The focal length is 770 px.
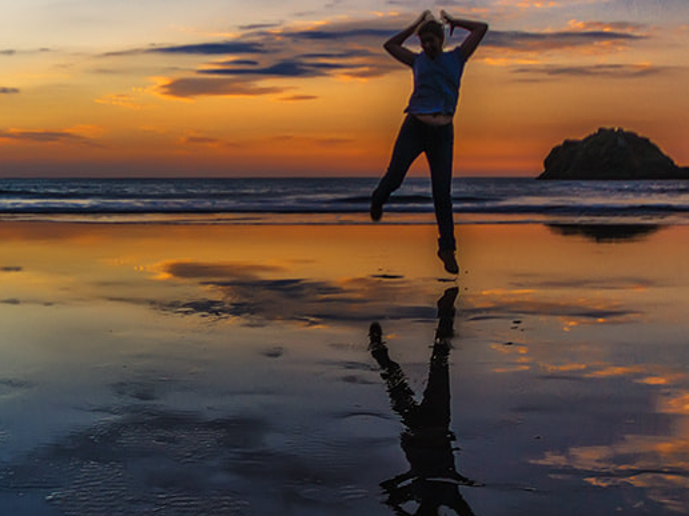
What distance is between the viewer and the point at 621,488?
303 centimetres

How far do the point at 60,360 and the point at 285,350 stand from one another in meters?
1.50

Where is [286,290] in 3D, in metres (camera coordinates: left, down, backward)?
(0.61, 0.33, -8.00)

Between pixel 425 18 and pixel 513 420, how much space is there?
168 inches

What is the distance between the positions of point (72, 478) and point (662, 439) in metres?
2.57

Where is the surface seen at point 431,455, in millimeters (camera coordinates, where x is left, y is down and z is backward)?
(-357, 827, -3327)

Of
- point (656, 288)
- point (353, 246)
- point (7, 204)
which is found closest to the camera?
point (656, 288)

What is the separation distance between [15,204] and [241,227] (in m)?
14.3

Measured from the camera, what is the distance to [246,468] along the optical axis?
308cm

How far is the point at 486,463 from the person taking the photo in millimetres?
3235

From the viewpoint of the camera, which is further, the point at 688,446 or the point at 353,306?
the point at 353,306

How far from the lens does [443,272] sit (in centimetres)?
959

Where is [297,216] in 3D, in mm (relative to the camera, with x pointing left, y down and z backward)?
(1304, -1124, -20797)

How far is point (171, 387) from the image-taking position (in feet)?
14.0

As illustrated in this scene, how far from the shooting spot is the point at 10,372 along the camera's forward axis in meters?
4.45

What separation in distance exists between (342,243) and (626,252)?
14.3 ft

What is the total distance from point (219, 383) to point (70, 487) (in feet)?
5.32

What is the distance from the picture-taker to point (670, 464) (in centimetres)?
332

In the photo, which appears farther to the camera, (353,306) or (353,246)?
(353,246)

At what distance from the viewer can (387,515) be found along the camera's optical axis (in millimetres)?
2703

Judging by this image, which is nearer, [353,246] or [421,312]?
[421,312]

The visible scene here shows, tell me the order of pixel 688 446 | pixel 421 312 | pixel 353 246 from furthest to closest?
pixel 353 246 → pixel 421 312 → pixel 688 446

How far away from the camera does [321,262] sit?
10.6 metres
